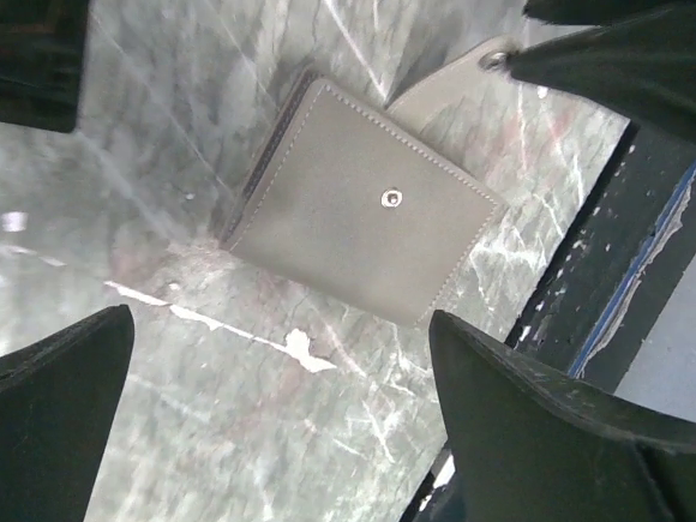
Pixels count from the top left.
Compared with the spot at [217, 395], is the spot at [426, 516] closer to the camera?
No.
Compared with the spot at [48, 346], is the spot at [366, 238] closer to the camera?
No.
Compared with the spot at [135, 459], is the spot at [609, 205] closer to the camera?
No.
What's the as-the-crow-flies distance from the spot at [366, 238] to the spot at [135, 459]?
Taking depth into account, the spot at [366, 238] and the spot at [135, 459] are 137 mm apart.
